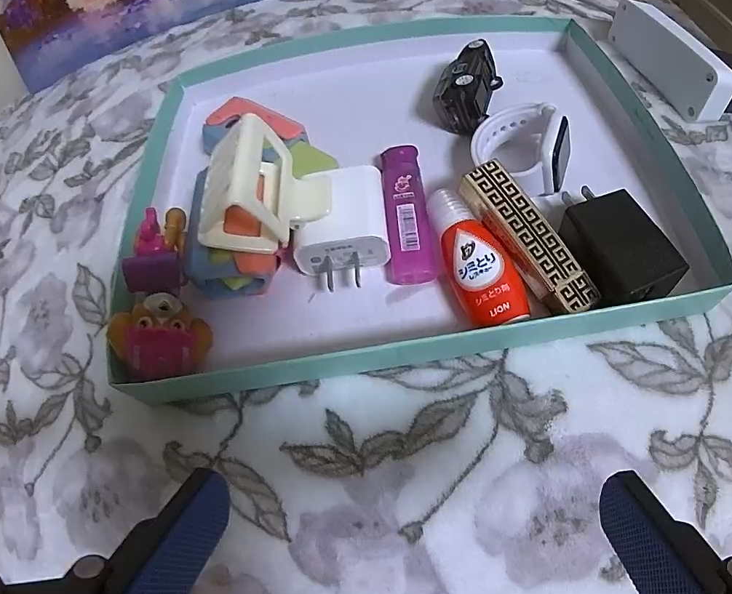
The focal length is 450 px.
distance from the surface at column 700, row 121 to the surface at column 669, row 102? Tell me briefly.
~27 millimeters
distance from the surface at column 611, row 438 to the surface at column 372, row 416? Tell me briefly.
~104 millimeters
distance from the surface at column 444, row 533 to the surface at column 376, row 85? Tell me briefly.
~268 millimeters
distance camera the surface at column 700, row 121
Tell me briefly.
Somewhere near 242 millimeters.
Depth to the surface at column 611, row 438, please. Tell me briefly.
Around 161 millimeters.
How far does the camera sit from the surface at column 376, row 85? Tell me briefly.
Maybe 279 millimeters.
